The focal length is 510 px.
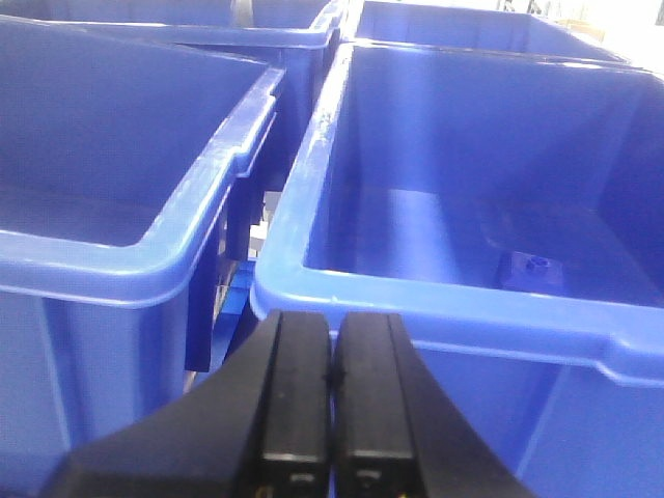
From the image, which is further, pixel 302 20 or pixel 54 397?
pixel 302 20

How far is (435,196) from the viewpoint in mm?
632

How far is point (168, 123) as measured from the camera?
0.497m

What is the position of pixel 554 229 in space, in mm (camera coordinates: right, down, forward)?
(265, 4, 581)

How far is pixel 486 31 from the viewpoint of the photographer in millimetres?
1001

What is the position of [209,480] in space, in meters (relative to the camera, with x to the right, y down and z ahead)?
(-0.012, 0.028, 0.057)

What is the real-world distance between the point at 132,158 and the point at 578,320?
0.451 meters

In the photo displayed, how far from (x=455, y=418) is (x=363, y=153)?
1.831 feet

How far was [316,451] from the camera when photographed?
0.077 meters

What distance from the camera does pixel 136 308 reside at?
0.188 metres

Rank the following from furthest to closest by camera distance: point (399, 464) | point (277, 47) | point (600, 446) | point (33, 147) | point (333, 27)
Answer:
point (333, 27) > point (33, 147) > point (277, 47) > point (600, 446) > point (399, 464)

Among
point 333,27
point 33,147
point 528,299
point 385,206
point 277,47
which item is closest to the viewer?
point 528,299

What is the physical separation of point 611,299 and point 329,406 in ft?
1.523

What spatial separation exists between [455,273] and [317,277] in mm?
340

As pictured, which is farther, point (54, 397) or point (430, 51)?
point (430, 51)

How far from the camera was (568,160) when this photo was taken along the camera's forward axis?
60.4cm

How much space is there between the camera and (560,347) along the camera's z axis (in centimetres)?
16.9

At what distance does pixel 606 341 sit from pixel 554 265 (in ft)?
0.744

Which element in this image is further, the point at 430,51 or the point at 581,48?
the point at 581,48

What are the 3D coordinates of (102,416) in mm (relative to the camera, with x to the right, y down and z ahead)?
(-94, 82, 223)

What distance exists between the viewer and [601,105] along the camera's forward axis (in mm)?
575

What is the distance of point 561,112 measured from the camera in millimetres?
583

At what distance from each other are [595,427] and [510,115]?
460 mm
